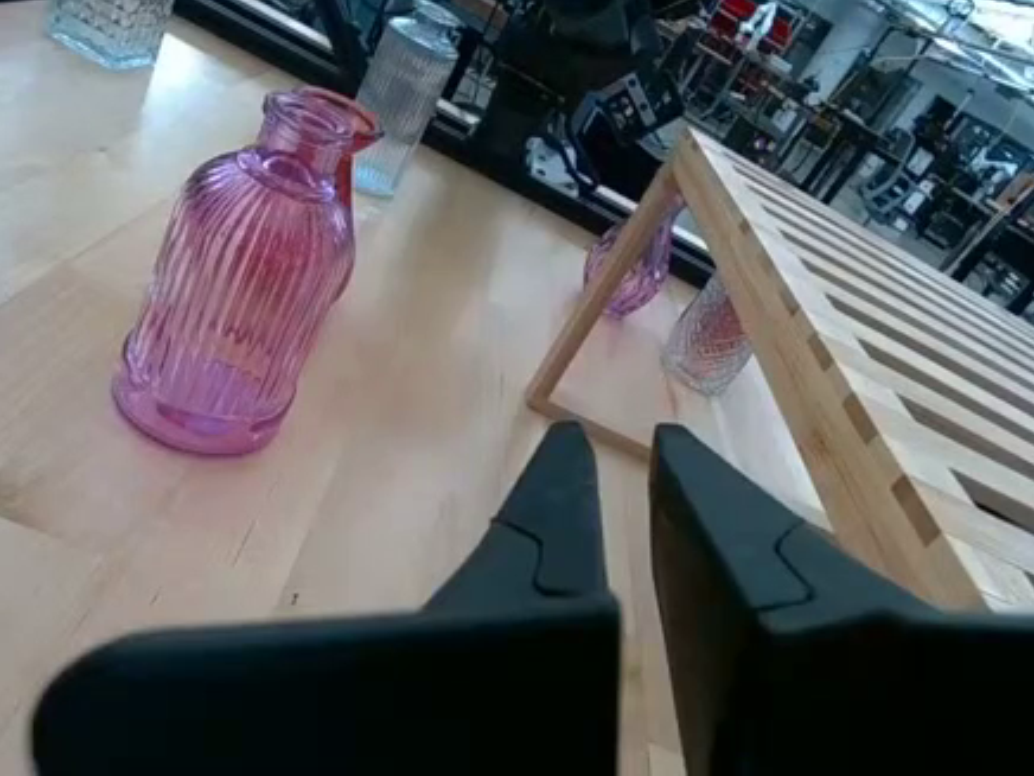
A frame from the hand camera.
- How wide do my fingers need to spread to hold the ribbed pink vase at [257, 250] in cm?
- 5.8 cm
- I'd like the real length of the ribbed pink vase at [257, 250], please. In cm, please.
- 13.5 cm
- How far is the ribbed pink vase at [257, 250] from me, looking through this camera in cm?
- 25.6 cm
